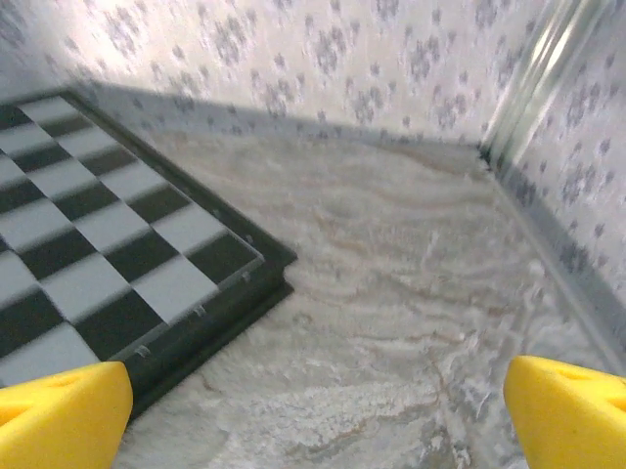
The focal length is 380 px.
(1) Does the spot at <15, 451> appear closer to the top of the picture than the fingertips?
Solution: No.
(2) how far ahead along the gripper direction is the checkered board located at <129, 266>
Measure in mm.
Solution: Roughly 156 mm.
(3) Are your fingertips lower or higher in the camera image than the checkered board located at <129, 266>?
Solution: The fingertips are lower in the camera image.
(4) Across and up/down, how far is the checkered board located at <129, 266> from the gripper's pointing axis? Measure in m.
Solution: Move the gripper 0.126 m to the left and 0.058 m down.
